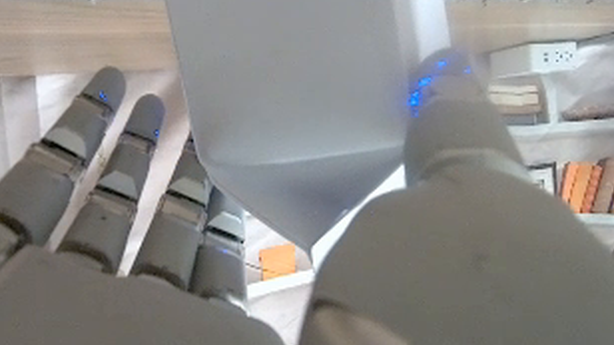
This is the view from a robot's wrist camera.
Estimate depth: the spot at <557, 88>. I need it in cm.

94.0 cm

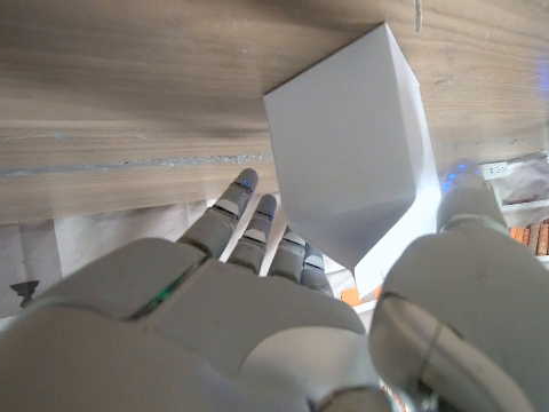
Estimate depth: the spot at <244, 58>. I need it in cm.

12.6 cm

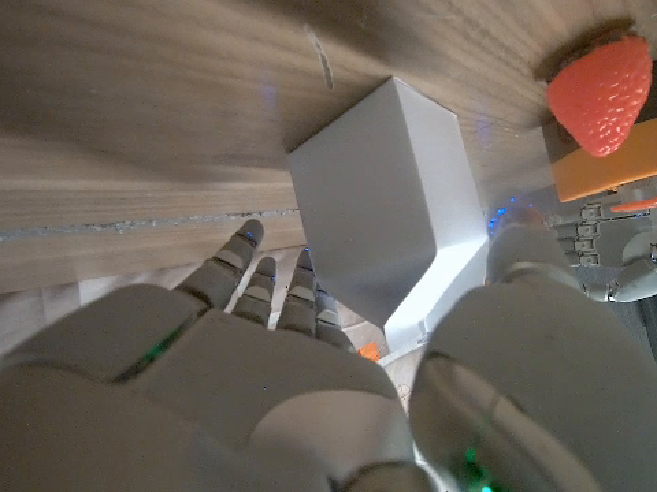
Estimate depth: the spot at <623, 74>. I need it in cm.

13.5 cm

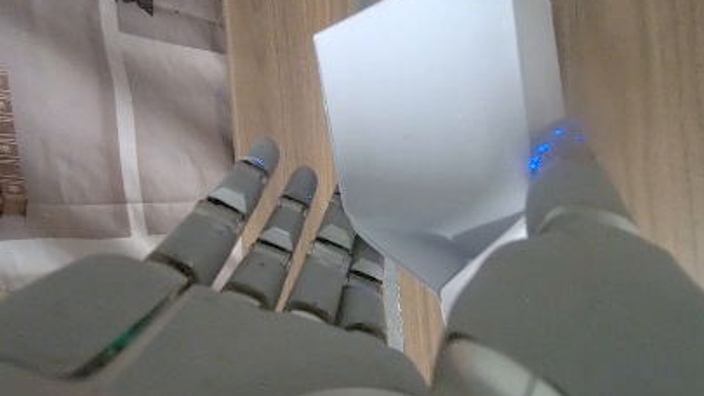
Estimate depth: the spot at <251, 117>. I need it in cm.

49.5 cm

